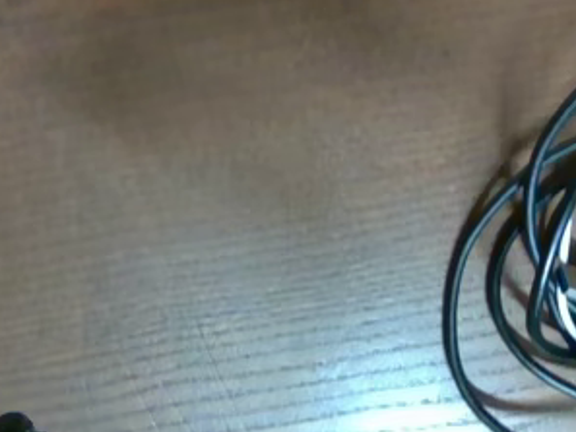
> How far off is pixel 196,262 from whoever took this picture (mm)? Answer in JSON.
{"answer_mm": 227}
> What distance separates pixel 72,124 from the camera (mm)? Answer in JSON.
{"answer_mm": 220}
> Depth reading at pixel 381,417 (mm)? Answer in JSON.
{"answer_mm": 237}
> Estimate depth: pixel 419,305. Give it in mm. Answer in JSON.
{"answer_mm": 231}
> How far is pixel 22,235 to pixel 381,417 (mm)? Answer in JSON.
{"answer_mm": 145}
